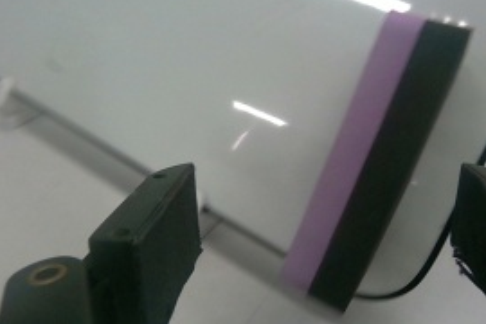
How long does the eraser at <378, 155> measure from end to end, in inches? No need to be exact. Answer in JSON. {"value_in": 4}
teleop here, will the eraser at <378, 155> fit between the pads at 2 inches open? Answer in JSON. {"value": true}
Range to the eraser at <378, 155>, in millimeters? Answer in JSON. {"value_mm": 137}
